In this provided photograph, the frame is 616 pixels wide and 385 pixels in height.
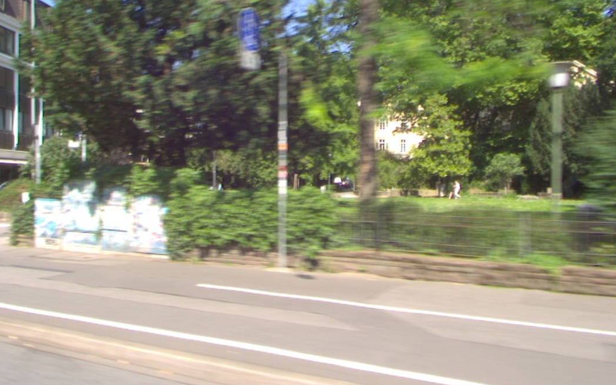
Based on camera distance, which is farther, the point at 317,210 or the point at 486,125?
the point at 486,125

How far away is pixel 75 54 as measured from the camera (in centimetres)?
947

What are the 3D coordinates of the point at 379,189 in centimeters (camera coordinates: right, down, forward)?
(120, -6, 1000)

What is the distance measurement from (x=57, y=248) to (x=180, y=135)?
140 inches

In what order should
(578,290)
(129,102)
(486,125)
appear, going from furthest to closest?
(486,125), (129,102), (578,290)

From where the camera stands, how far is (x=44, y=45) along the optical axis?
979cm

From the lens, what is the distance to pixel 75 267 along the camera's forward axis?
9322 millimetres

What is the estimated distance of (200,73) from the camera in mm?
9470

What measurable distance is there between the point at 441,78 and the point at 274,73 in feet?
10.0

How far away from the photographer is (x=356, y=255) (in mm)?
9021

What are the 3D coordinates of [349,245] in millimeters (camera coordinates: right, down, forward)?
(639, 816, 9277)

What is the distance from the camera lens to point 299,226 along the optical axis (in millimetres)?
9325

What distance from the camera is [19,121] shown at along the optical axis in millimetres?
48419

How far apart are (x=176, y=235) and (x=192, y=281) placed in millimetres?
2552

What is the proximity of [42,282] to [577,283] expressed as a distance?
7.28m

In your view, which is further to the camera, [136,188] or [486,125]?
[486,125]

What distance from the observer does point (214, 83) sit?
971 centimetres

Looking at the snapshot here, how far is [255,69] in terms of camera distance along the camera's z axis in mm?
8154

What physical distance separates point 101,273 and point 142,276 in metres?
0.75

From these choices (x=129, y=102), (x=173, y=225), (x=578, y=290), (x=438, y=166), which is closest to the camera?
(x=578, y=290)

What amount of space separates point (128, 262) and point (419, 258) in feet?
16.4

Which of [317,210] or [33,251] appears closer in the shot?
[317,210]

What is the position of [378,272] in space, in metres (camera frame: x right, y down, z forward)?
(1.04, 1.16, 8.86)
